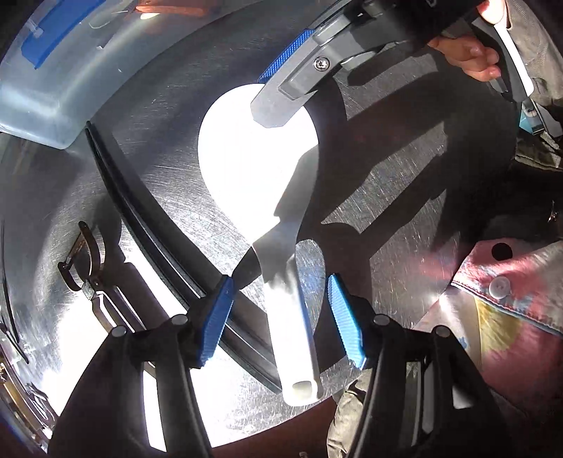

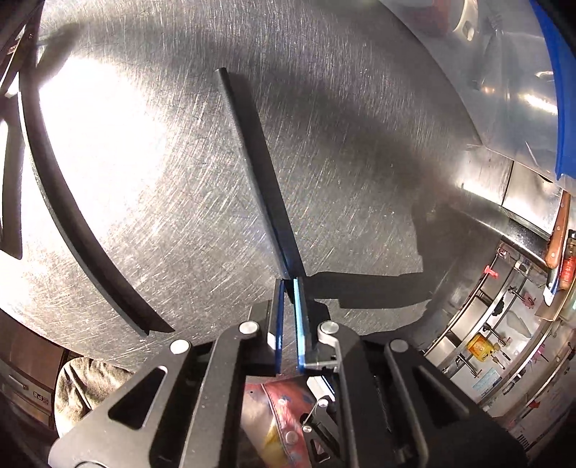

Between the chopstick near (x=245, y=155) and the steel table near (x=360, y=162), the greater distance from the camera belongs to the steel table.
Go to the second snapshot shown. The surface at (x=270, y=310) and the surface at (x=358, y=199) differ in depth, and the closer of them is the surface at (x=270, y=310).
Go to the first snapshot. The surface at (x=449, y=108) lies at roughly 159 mm from the camera.
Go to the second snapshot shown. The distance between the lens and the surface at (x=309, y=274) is 146 mm.
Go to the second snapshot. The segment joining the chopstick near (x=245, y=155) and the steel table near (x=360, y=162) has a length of 66 mm.
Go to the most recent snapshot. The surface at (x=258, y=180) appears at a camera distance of 107 mm.
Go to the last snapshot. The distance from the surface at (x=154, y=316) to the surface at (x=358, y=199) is 157 mm.
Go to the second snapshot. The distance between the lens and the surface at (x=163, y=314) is 127 mm.
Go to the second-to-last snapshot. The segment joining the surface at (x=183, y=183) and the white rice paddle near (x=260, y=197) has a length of 70 mm.
